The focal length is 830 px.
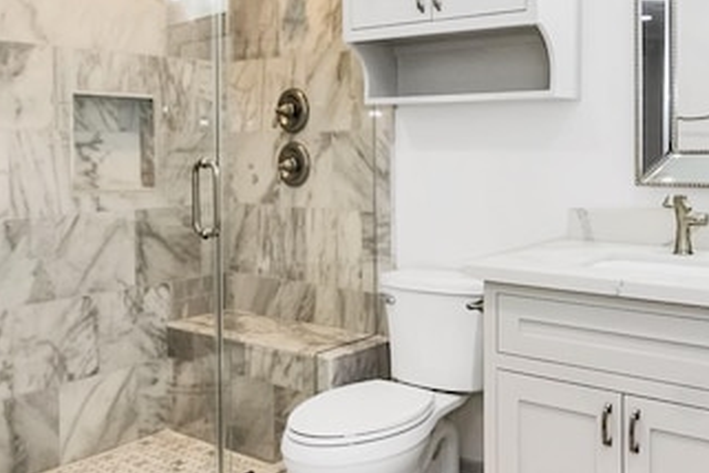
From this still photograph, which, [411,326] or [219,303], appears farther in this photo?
[219,303]

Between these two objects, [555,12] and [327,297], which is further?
[327,297]

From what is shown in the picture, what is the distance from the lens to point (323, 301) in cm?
317

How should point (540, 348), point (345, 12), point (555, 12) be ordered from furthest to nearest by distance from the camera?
1. point (345, 12)
2. point (555, 12)
3. point (540, 348)

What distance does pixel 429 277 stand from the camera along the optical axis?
102 inches

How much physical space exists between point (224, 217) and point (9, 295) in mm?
750

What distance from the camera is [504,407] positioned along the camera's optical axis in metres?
2.00

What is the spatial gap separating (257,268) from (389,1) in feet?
3.84

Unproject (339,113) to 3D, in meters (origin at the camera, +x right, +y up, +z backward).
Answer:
(-0.05, 0.45, -3.11)

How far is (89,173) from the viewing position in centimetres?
315

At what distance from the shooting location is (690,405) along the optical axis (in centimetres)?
167

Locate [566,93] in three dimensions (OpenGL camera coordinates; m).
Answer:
(0.62, 0.42, -2.38)

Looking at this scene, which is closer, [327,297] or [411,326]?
[411,326]

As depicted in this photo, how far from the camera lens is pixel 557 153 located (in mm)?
2500

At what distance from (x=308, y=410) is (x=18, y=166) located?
4.51ft

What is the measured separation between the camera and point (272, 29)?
321 cm

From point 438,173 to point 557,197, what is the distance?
0.48 m

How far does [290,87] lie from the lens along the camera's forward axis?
3.22 meters

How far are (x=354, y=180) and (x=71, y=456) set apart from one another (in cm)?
142

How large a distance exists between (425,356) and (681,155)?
0.96 m

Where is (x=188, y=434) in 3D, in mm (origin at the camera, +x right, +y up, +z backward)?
(-585, -714, -3078)

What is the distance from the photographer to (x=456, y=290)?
2.46 m

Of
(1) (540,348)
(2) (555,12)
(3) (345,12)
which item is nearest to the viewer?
(1) (540,348)
